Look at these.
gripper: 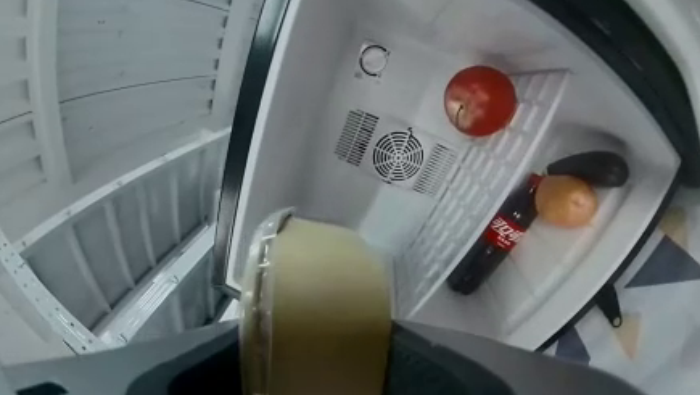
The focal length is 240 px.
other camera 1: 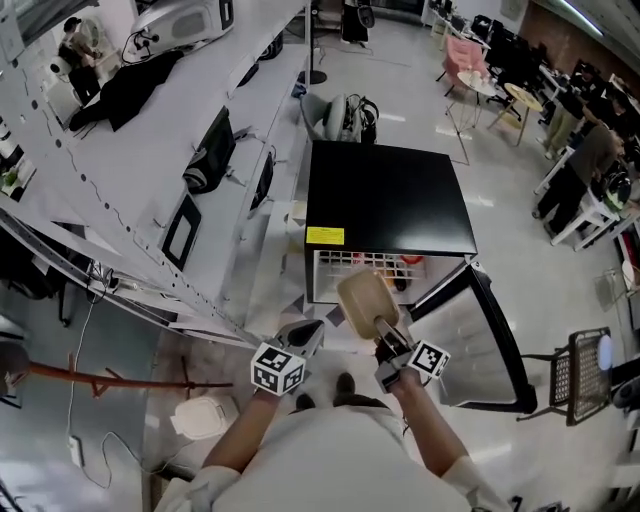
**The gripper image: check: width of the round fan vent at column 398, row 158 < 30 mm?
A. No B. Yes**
A.

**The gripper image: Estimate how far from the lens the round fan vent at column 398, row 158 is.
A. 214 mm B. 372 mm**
B.

